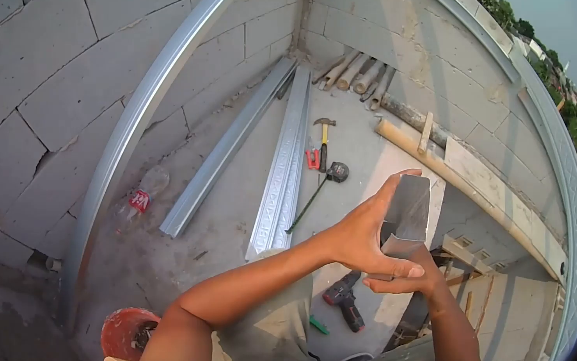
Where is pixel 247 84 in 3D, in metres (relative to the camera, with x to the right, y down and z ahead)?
(-0.203, -0.483, 1.131)

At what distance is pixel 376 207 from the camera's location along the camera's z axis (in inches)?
10.12

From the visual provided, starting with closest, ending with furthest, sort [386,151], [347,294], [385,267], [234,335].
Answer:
[385,267]
[234,335]
[347,294]
[386,151]

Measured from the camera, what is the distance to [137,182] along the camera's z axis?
2.621 ft

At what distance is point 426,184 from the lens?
0.240 metres

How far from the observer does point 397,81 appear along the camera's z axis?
116.4cm

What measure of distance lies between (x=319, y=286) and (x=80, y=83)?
3.055ft

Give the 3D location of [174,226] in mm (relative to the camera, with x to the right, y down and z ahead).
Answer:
(-379, 164, 734)

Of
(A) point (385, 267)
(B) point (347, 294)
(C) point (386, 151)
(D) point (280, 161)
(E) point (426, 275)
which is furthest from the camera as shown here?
(C) point (386, 151)

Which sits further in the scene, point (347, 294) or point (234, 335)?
point (347, 294)

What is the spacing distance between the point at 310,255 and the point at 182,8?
2.431 ft

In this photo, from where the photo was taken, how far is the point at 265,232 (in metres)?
0.780

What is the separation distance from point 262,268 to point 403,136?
94.4cm

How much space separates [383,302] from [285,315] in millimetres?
562

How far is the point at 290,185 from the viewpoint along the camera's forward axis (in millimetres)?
891

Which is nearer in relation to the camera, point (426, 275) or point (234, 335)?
point (426, 275)

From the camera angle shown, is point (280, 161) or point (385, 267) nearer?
point (385, 267)

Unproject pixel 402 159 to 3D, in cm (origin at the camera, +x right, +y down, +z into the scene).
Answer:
(50.7, -7.8, 97.7)

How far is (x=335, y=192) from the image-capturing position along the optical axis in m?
0.898

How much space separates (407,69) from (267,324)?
4.272 feet

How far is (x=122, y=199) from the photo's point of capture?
0.780 m

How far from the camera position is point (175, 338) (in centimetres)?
21.9

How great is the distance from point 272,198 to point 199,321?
23.14 inches
